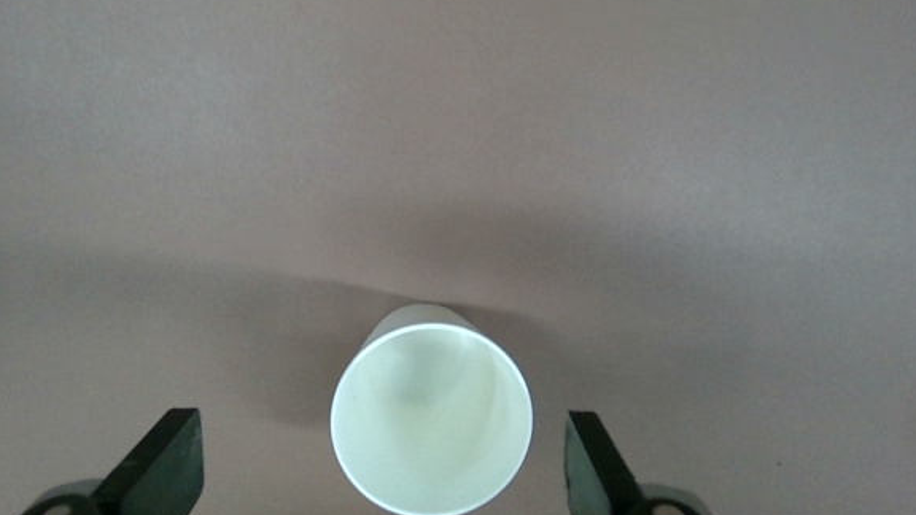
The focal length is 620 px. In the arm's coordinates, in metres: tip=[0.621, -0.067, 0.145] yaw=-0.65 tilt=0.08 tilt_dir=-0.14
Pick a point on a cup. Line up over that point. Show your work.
Cup: pixel (433, 410)
Spot straight below the gripper: (380, 320)
Error right in the picture ≈ 0.026 m
Error up in the picture ≈ -0.047 m
Picture right, in the arm's axes = (cos(yaw), sin(yaw)) = (cos(-0.65), sin(-0.65)) = (0.796, -0.605)
Picture up, in the arm's axes = (-sin(yaw), cos(yaw)) = (0.605, 0.796)
Move = error right * picture right + error up * picture up = 0.026 * (0.796, -0.605) + (-0.047) * (0.605, 0.796) = (-0.008, -0.053) m
Goal = tip + move = (0.621, -0.067) + (-0.008, -0.053) = (0.613, -0.120) m
Distance to move = sqrt((-0.008)^2 + (-0.053)^2) = 0.054 m
Lined up already (within 0.02 m)? 0.054 >= 0.02, so no
